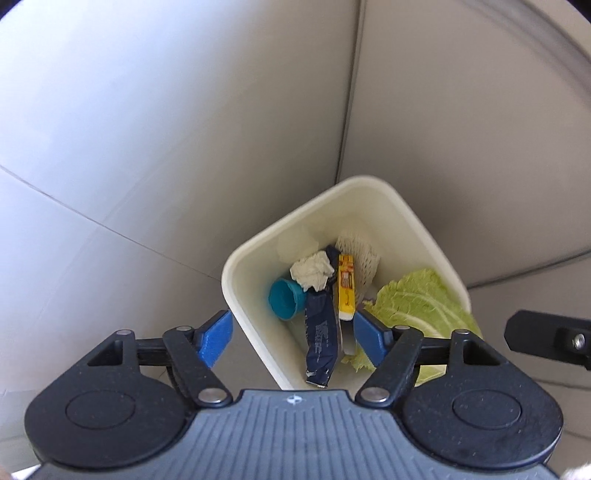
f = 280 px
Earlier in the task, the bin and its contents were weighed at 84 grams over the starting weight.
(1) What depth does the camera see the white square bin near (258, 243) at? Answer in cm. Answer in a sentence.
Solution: The white square bin near (258, 243) lies at roughly 29.2 cm from the camera.
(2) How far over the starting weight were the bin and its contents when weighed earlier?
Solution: 84 grams
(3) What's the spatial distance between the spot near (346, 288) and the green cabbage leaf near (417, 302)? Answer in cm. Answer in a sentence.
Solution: Taking depth into account, the spot near (346, 288) and the green cabbage leaf near (417, 302) are 9.6 cm apart.
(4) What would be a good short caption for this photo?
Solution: A gripper with blue-tipped fingers hovers over a pale bin holding a few discarded items.
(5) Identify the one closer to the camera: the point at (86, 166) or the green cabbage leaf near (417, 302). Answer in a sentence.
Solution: Depth-wise, of the point at (86, 166) and the green cabbage leaf near (417, 302), the nearer is the point at (86, 166).
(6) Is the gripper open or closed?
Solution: Open
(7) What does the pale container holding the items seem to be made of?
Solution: Plastic
